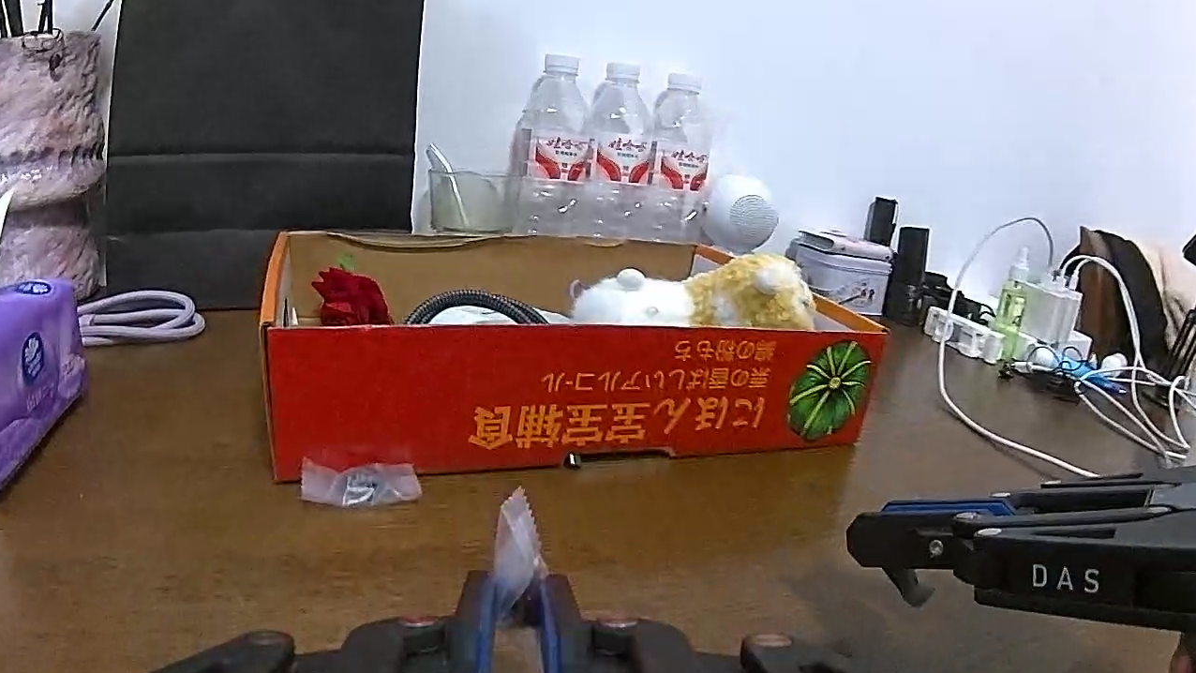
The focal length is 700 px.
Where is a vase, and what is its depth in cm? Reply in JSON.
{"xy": [35, 88], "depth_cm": 41.5}
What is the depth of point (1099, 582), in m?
0.123
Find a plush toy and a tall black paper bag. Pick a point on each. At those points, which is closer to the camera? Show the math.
Plush toy: pixel (754, 291), depth ≈ 34.8 cm
Tall black paper bag: pixel (264, 92), depth ≈ 47.8 cm
Depths: 34.8 < 47.8
Answer: plush toy
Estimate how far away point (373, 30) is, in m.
0.480
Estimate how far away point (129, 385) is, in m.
0.375
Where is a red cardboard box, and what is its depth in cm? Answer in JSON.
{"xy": [426, 396], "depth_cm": 29.1}
